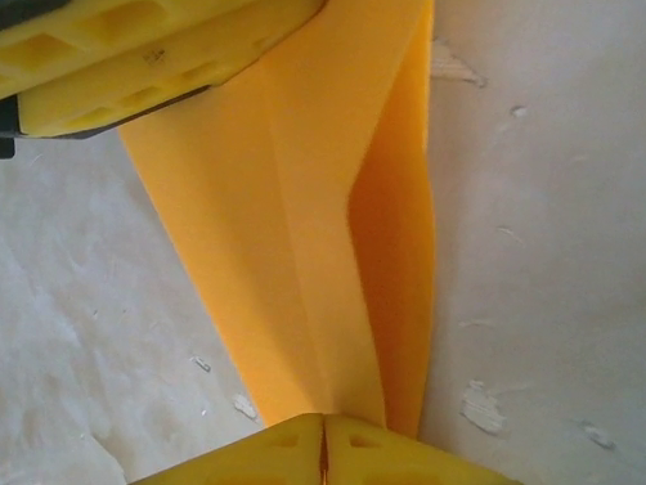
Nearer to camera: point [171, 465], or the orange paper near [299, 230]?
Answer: orange paper near [299, 230]
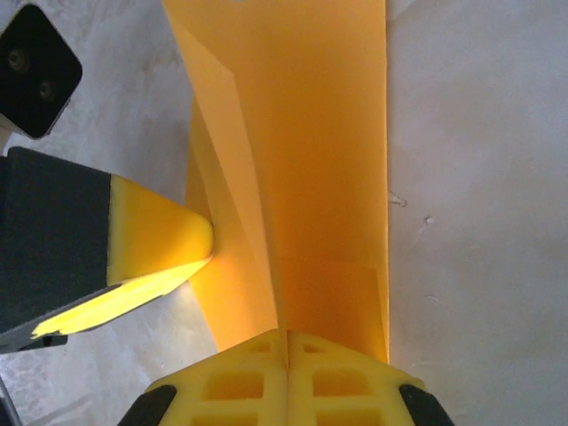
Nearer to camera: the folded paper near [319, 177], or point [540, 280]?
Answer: point [540, 280]
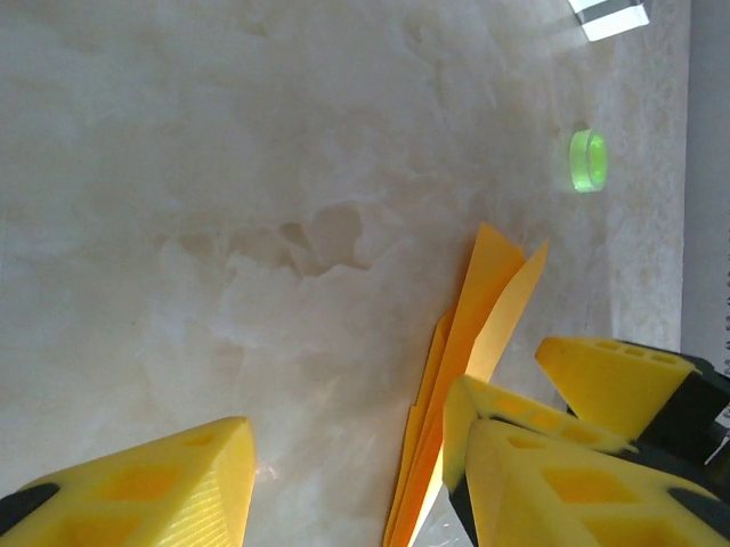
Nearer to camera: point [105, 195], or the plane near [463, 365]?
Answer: point [105, 195]
